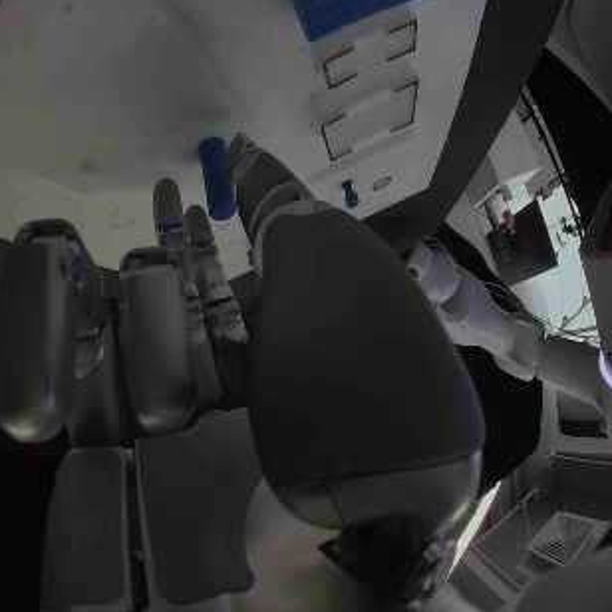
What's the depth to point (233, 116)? 12.2 cm
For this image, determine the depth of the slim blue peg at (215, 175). 12.6 cm
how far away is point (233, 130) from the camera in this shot 13.0 cm
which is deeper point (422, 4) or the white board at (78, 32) point (422, 4)
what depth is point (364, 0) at 6.7 cm
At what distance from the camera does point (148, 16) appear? 6.0 cm
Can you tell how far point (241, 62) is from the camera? 10.5 cm
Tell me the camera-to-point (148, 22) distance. 6.2 cm
